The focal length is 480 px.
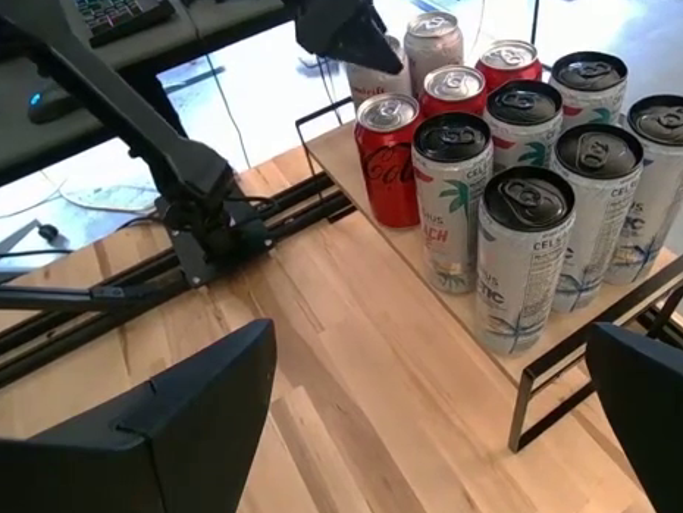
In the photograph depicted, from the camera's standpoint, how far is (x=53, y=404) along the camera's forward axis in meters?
0.619

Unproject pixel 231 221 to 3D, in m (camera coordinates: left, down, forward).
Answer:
(0.150, -0.049, 0.684)

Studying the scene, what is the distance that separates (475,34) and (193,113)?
63.11 inches

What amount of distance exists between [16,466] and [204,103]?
279.7 centimetres

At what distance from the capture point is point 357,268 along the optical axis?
654mm

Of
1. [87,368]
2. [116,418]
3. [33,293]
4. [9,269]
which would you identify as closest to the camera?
[116,418]

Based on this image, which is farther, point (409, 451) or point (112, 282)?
point (112, 282)

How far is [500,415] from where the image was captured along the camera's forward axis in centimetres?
48.8

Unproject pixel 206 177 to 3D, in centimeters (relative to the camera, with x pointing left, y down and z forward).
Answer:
(15.8, -9.4, 58.7)

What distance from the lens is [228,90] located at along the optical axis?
2680 millimetres

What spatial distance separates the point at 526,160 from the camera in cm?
33.2

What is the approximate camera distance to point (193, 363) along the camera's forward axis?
84mm

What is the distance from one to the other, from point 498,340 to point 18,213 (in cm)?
250.2

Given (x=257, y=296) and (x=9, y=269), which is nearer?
(x=257, y=296)

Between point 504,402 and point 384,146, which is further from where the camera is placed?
point 504,402

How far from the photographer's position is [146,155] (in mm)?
555

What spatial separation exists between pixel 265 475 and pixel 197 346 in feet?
0.643

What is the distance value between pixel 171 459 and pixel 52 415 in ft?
2.132

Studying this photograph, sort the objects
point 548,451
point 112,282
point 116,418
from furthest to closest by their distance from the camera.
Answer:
1. point 112,282
2. point 548,451
3. point 116,418

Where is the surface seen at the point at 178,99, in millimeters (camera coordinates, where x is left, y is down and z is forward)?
(872, -851, 2693)

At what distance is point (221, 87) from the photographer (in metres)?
2.659

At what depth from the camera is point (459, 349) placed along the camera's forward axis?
54.7cm

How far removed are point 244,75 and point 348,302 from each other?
2.443m
